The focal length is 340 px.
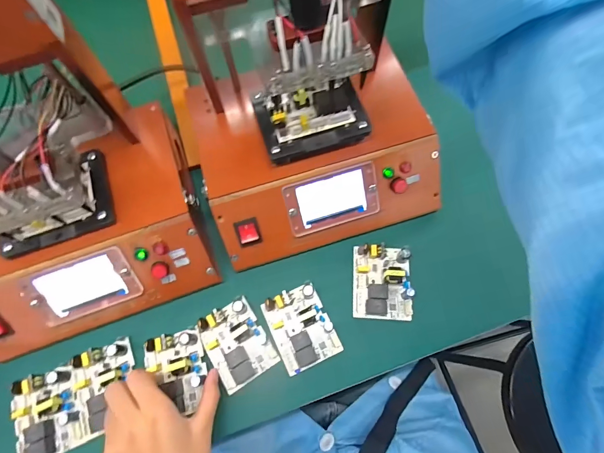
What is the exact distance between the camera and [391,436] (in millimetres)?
401

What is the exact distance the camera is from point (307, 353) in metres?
0.35

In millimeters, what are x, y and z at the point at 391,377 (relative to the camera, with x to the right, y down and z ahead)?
(129, 218, 495)

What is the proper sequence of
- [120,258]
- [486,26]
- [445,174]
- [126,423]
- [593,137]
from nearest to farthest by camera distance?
1. [593,137]
2. [486,26]
3. [126,423]
4. [120,258]
5. [445,174]

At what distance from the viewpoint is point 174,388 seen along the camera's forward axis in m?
0.33

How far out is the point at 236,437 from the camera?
1.543 feet

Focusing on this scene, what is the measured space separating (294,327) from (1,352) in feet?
1.01

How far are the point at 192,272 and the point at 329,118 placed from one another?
0.22m

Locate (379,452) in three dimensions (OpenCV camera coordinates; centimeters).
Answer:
(8.6, 25.1, 38.1)

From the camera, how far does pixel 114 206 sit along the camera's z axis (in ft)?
1.13

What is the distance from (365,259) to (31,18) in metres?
0.35

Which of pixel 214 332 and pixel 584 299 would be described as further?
pixel 214 332

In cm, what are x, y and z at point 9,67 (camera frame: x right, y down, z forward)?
(-23.3, -12.7, 26.6)

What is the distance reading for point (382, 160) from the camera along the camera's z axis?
36.1 cm

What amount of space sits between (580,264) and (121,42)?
0.68m

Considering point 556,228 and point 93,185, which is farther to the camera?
point 93,185

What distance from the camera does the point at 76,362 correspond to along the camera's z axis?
1.147ft

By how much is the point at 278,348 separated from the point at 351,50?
29.0cm

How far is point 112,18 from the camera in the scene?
21.32 inches

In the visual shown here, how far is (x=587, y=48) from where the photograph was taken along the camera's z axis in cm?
14.9

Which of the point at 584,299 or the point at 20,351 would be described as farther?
the point at 20,351

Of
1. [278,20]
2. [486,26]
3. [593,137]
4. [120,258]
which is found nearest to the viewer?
[593,137]

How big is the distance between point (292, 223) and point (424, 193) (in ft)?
0.51
